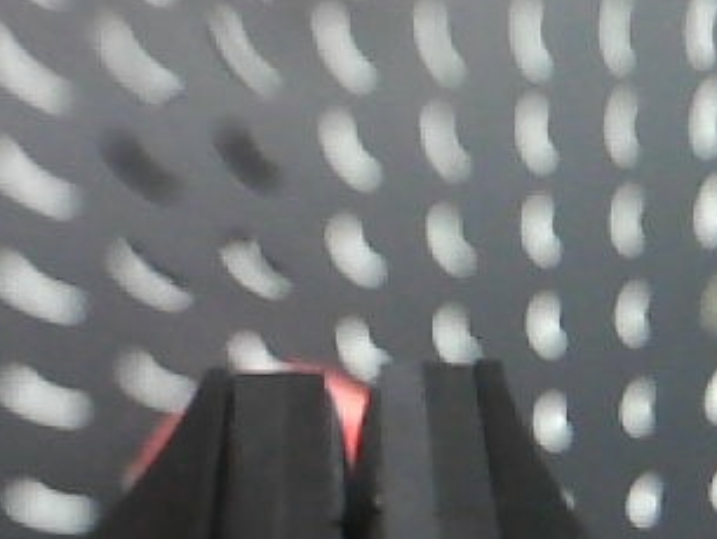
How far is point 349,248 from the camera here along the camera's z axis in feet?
0.569

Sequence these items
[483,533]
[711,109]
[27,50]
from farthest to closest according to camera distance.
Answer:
[711,109] → [27,50] → [483,533]

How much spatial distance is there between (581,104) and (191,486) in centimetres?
11.0

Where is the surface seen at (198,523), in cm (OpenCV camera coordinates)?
(-1.1, 1.8, 8.5)

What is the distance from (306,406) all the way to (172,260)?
7.0 centimetres

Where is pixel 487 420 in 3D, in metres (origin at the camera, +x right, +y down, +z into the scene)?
(0.011, 0.012, 0.099)

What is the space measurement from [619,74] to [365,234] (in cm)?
4.8

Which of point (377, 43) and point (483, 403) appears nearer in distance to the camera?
point (483, 403)

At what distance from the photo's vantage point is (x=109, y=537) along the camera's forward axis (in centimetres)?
8.3

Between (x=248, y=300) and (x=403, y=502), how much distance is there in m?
0.085

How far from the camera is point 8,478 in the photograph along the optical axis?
163 millimetres

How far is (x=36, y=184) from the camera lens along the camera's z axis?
0.161m

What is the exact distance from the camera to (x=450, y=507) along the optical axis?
0.290 ft

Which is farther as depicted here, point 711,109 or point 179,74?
point 711,109

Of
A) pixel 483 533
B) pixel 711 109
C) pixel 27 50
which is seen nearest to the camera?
pixel 483 533

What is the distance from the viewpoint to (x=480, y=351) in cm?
18.7

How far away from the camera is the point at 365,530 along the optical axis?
0.291ft

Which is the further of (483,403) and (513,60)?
(513,60)

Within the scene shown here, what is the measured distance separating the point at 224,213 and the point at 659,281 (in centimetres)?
7.1

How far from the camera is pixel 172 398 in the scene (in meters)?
0.170

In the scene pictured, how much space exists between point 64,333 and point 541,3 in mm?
86

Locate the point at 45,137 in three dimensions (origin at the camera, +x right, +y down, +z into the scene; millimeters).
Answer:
(-43, -18, 159)

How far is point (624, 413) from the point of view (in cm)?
18.8
